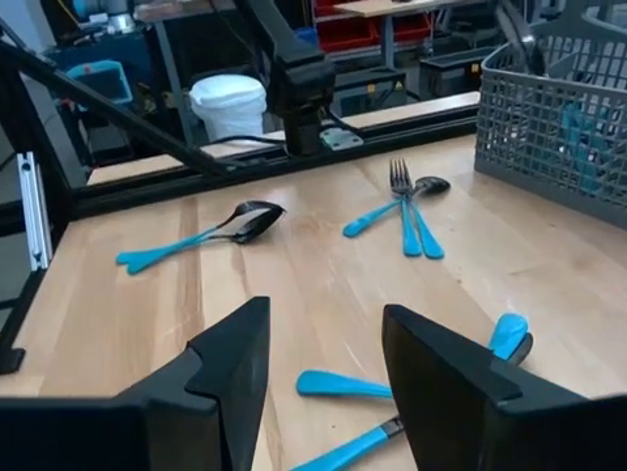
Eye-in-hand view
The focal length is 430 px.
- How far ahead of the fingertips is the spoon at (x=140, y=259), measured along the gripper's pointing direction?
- 0.343m
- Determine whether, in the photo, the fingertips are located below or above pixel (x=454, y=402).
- above
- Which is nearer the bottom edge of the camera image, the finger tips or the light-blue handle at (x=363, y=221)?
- the finger tips
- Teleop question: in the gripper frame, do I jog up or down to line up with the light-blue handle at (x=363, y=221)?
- down
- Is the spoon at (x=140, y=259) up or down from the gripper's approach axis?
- down
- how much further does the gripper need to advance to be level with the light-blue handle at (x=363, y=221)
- 0.360m
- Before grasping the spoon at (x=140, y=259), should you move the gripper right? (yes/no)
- no
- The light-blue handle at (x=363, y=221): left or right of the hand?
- right
